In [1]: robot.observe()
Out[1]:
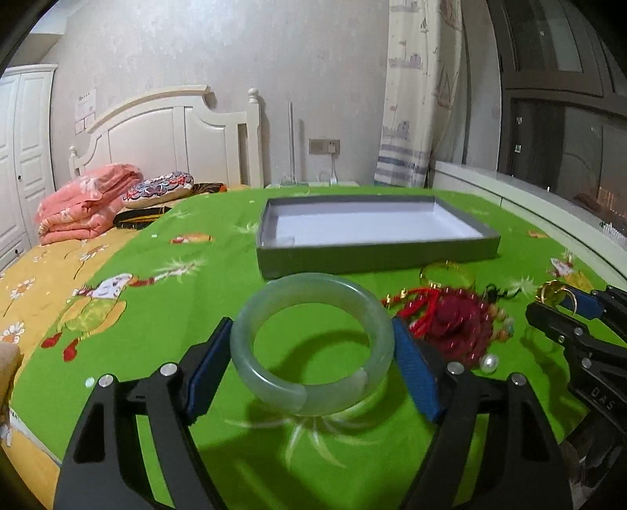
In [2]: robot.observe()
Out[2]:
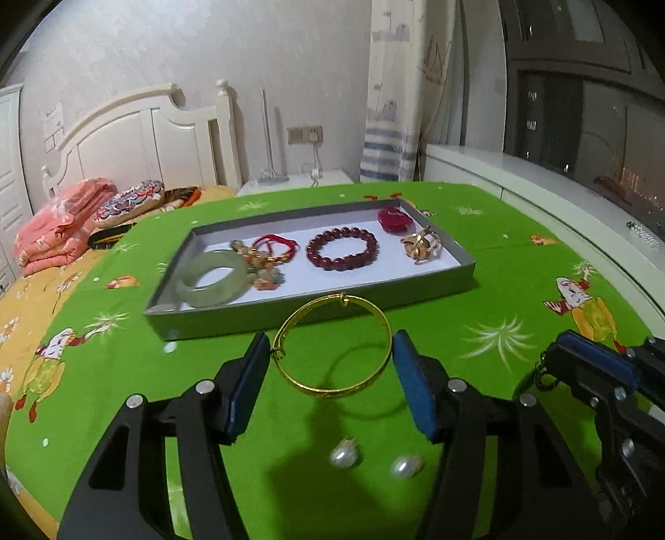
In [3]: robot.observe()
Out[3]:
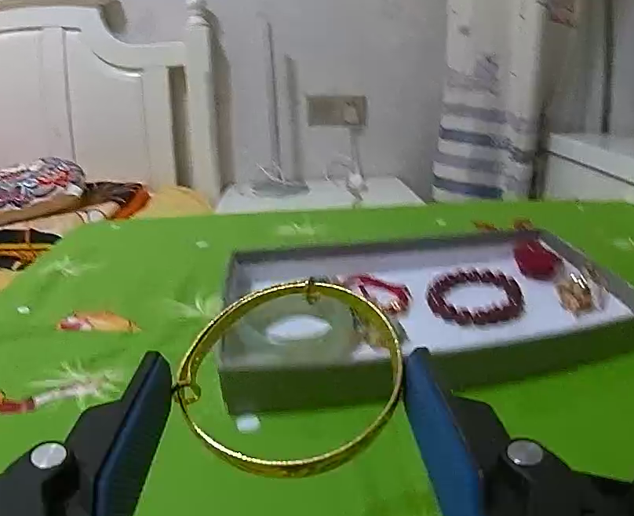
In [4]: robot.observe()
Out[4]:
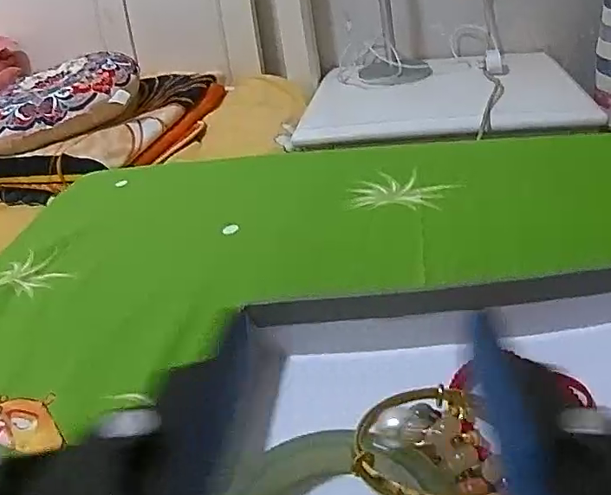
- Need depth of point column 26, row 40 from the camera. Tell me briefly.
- Its depth is about 121.4 cm.
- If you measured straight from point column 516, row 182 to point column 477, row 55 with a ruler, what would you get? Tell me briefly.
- The distance is about 86.9 cm.
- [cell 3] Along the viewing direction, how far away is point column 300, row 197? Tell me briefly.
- About 121.5 cm.
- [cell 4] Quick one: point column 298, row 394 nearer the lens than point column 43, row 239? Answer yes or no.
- yes
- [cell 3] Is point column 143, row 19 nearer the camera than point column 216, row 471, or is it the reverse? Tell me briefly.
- It looks like point column 216, row 471 is nearer.
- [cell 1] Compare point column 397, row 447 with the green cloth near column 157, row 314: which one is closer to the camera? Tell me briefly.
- It looks like point column 397, row 447 is nearer.
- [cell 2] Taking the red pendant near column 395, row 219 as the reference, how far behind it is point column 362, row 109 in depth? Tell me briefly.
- Point column 362, row 109 is 78.5 cm farther back.
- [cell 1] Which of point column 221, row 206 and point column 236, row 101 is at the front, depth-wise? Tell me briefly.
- point column 221, row 206
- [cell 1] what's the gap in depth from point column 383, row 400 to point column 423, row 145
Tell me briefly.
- Roughly 63.8 cm.
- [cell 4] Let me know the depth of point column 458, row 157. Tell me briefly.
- It's roughly 36.8 cm from the lens.
